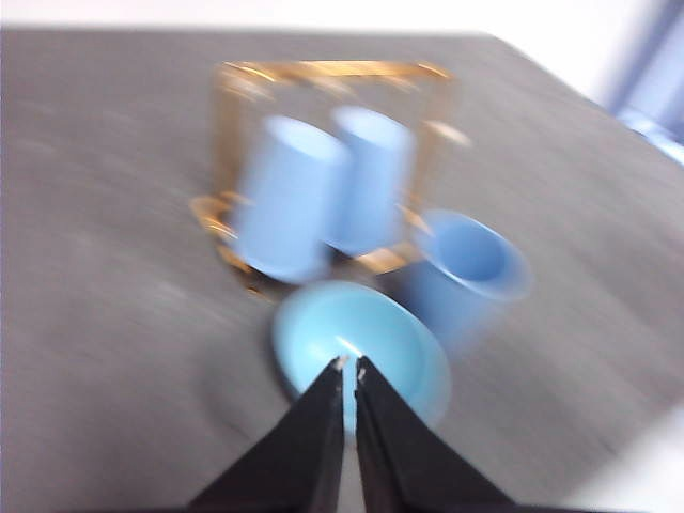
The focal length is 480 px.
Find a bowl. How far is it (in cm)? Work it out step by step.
Position in the image: (395, 342)
Endpoints: (279, 307), (443, 412)
Span in pixels = √((443 − 279)² + (412 − 307)²) = 195 px
Actual span ≈ 16.9 cm
Depth = focal length × actual span ÷ span in pixels = 480 × 16.9 ÷ 195 = 41.6 cm
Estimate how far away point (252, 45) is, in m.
0.80
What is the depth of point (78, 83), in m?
0.61
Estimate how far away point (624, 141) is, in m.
0.88
